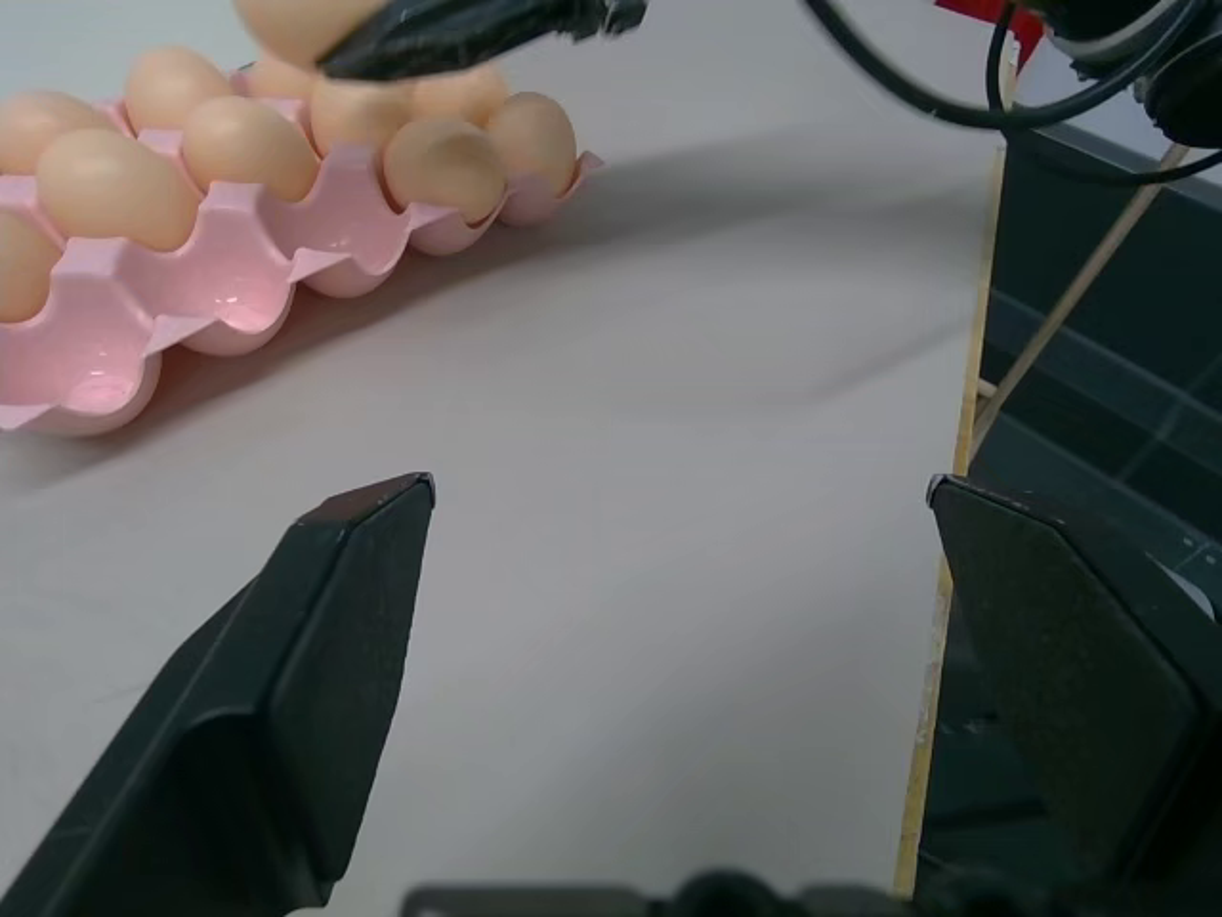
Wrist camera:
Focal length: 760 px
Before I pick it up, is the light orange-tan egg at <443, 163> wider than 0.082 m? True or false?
false

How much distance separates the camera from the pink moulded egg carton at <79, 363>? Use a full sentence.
Along the camera's viewing axis, the pink moulded egg carton at <79, 363> is 8.5 in out.

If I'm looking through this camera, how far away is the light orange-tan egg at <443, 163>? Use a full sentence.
The camera is separated from the light orange-tan egg at <443, 163> by 10.2 in.

